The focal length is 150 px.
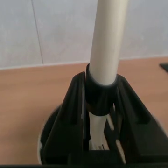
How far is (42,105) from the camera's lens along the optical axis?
0.448m

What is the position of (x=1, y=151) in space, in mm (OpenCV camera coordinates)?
(-181, 149, 333)

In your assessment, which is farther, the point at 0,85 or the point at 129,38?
the point at 129,38

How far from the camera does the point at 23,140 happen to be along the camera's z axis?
1.169 ft

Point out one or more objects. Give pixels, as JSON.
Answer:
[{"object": "cream handle", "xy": [108, 42]}]

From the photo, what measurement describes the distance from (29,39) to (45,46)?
6.8 centimetres

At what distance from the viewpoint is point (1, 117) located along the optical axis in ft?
1.331

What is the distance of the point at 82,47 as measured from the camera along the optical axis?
656mm

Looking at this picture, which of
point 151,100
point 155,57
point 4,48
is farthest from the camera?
point 155,57

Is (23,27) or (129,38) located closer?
(23,27)

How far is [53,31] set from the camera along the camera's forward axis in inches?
23.33

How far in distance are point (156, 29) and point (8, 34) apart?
0.617 meters

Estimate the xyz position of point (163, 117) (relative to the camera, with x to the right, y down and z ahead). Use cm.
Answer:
(23.8, 9.9, 43.8)

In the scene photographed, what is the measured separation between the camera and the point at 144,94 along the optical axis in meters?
0.519

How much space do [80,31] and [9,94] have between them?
0.353 m

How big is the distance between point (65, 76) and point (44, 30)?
0.196m

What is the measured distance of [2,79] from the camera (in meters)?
0.537

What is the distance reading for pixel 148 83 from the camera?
1.869 ft
